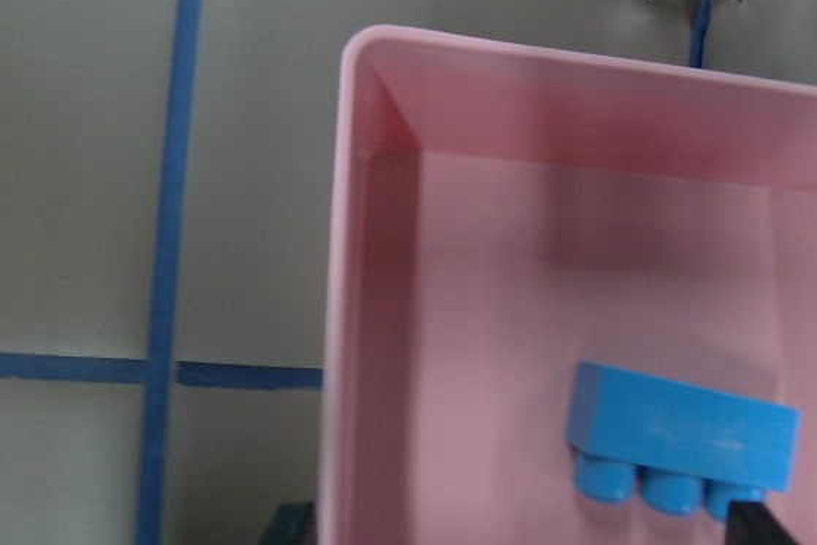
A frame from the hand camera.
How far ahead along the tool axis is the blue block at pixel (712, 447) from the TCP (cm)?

13.1 cm

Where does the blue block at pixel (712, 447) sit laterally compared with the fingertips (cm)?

Right by 9.1 cm

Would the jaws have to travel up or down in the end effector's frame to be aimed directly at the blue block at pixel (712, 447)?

Down

